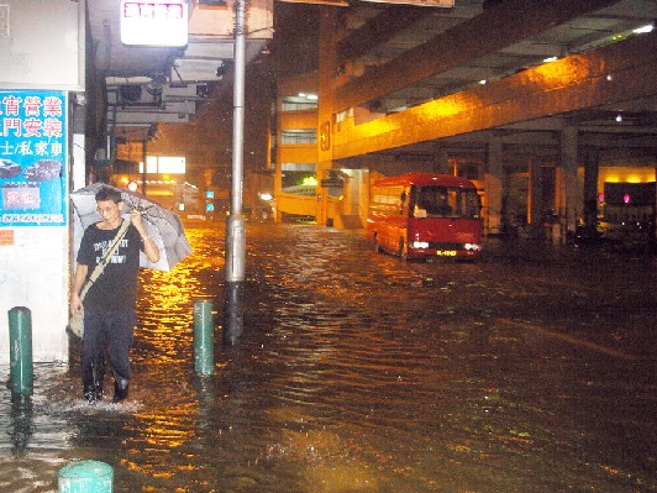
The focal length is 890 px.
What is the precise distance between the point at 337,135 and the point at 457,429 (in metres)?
57.1

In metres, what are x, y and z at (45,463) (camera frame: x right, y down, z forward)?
(-2.08, 1.59, 6.52)

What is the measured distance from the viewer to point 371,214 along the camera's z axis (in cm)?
3755

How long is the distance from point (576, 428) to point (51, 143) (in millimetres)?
6245

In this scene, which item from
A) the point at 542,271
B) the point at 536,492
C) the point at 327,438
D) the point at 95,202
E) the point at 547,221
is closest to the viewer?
the point at 536,492

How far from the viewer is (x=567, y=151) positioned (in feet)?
137

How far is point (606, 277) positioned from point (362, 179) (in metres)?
43.5

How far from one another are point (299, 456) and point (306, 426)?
3.17ft

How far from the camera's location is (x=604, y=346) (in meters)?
12.6

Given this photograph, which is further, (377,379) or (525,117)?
(525,117)

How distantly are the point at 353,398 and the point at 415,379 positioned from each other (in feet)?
4.18

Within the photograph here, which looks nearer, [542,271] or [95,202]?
[95,202]

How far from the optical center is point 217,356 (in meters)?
11.3

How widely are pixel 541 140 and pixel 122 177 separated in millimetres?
29466

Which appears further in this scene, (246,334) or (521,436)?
(246,334)

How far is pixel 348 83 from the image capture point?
58775mm

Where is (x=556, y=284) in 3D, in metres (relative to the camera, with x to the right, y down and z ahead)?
(5.73, 0.96, 22.31)

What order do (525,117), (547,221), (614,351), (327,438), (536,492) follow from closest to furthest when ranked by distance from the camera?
(536,492)
(327,438)
(614,351)
(525,117)
(547,221)

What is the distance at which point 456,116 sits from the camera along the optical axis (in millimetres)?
41499

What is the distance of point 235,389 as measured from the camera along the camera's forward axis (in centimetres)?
932

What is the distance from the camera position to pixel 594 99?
101 ft

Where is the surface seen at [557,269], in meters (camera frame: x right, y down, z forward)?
(7.01, 0.72, 27.13)

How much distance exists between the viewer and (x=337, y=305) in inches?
683
